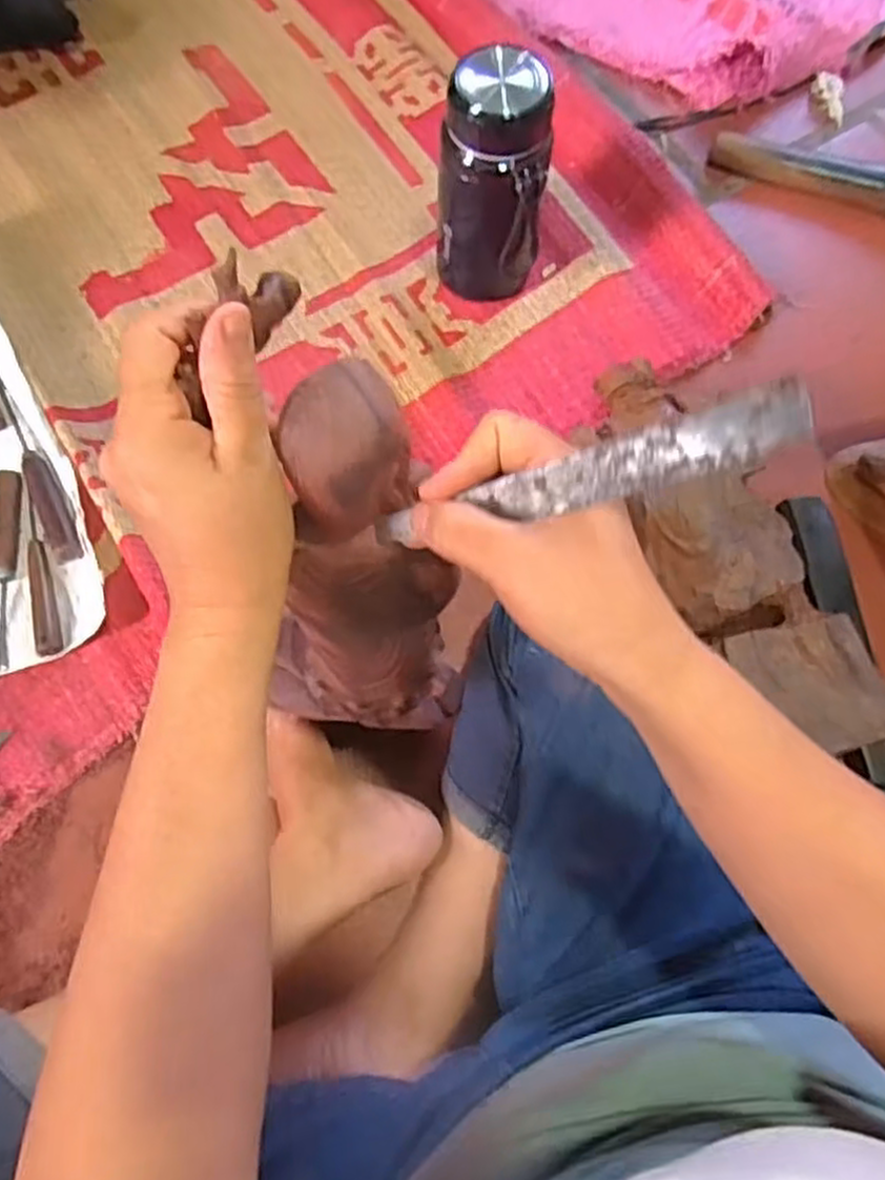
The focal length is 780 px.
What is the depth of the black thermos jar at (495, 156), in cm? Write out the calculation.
Endpoints: (501, 43), (487, 302)
True size: about 23.6 cm
Size in pixels = sqrt((501 - 487)^2 + (302 - 43)^2) = 259 px
Distance from the camera = focal length * true size / size in pixels = 780 * 23.6 / 259 = 71.1 cm
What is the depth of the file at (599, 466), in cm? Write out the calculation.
Endpoints: (403, 546), (811, 405)
True size: about 16.3 cm
Size in pixels = sqrt((811 - 403)^2 + (546 - 405)^2) = 432 px
Distance from the camera = focal length * true size / size in pixels = 780 * 16.3 / 432 = 29.4 cm
